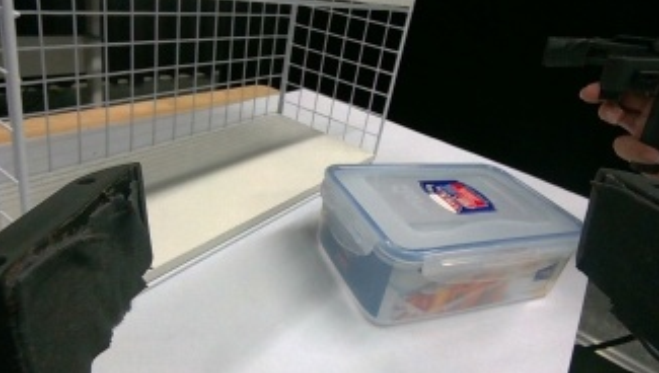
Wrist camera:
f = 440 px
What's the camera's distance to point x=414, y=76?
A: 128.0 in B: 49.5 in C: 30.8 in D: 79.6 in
B
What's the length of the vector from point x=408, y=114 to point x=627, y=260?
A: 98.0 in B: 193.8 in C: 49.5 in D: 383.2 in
C
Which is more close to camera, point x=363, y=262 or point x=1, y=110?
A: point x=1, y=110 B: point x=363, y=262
B
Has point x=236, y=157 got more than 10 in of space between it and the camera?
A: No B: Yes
B
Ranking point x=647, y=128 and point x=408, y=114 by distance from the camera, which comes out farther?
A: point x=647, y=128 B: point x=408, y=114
B
